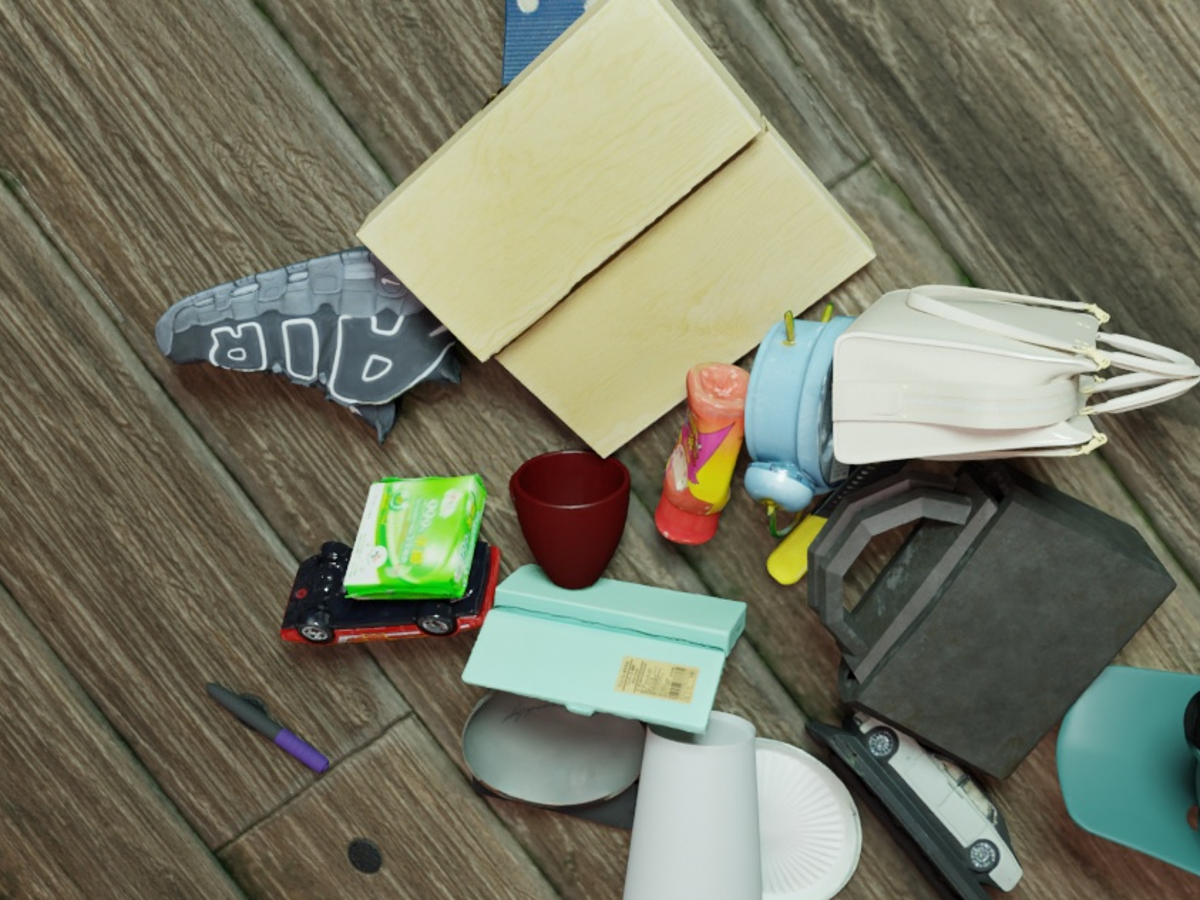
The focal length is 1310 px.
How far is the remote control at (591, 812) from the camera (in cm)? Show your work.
Edge pixels: (473, 787), (637, 790)
True size across the line of sight ~ 13.8 cm
Size in pixels = sqrt((637 - 473)**2 + (790 - 787)**2) = 164 px
Distance = focal length * true size / size in pixels = 1310 * 13.8 / 164 = 110.2 cm
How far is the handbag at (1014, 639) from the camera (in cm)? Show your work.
Edge pixels: (819, 509), (1115, 658)
True size across the line of sight ~ 22.7 cm
Size in pixels = sqrt((1115 - 819)**2 + (658 - 509)**2) = 331 px
Distance = focal length * true size / size in pixels = 1310 * 22.7 / 331 = 89.8 cm
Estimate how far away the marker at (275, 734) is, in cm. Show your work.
Edge pixels: (214, 682), (323, 773)
True size across the line of sight ~ 12.8 cm
Size in pixels = sqrt((323 - 214)**2 + (773 - 682)**2) = 142 px
Distance = focal length * true size / size in pixels = 1310 * 12.8 / 142 = 118.1 cm
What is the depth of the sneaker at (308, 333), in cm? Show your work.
Edge pixels: (214, 287), (458, 381)
True size across the line of sight ~ 20.2 cm
Size in pixels = sqrt((458 - 214)**2 + (381 - 287)**2) = 261 px
Distance = focal length * true size / size in pixels = 1310 * 20.2 / 261 = 101.4 cm
